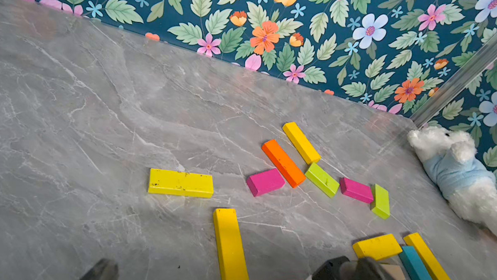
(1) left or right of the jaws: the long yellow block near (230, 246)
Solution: Left
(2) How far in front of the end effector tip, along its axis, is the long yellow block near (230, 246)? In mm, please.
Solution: Approximately 178 millimetres
